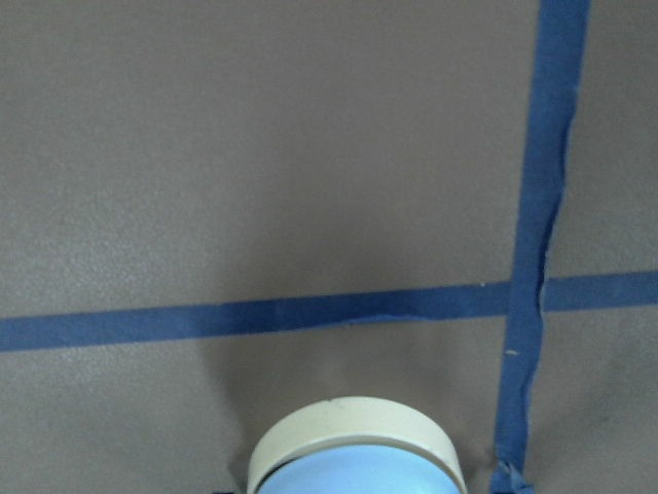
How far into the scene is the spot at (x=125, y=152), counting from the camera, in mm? Close to 106 millimetres.
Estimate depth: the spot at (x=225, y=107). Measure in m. 0.103 metres.
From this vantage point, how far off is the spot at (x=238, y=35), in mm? Approximately 97 millimetres.
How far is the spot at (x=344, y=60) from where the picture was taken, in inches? 3.9 inches from the camera.
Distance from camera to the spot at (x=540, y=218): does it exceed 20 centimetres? no
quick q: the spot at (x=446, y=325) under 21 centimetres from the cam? yes
